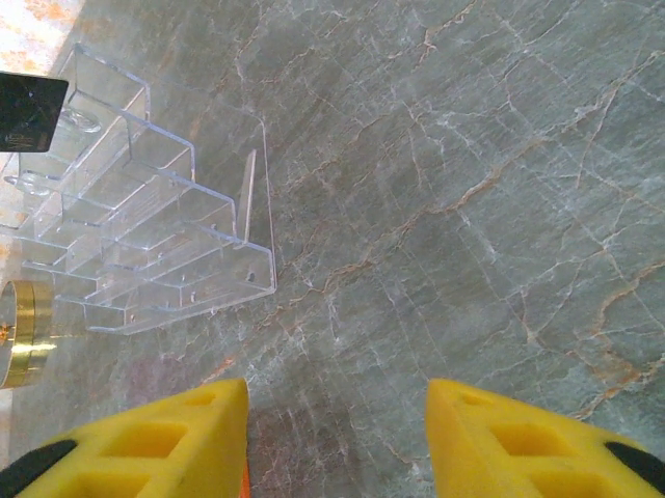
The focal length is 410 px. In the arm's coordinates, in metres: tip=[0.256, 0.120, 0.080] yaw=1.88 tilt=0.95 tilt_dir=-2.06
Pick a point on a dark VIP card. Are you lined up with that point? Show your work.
Dark VIP card: at (31, 99)
Spot straight below the gripper: (470, 369)
Gap right in the picture ≈ -0.159 m
Gap up in the picture ≈ 0.120 m
Picture right, in the arm's axes = (cos(yaw), sin(yaw)) = (cos(1.88), sin(1.88)) = (-0.304, 0.953)
Picture up, in the arm's axes = (-sin(yaw), cos(yaw)) = (-0.953, -0.304)
Move = gap right * picture right + gap up * picture up = -0.159 * (-0.304, 0.953) + 0.120 * (-0.953, -0.304) = (-0.066, -0.188) m
New position = tip + move = (0.256, 0.120) + (-0.066, -0.188) = (0.190, -0.068) m
Distance to move = sqrt((-0.066)^2 + (-0.188)^2) = 0.199 m
Lined up (within 0.02 m)? 0.199 >= 0.02, so no
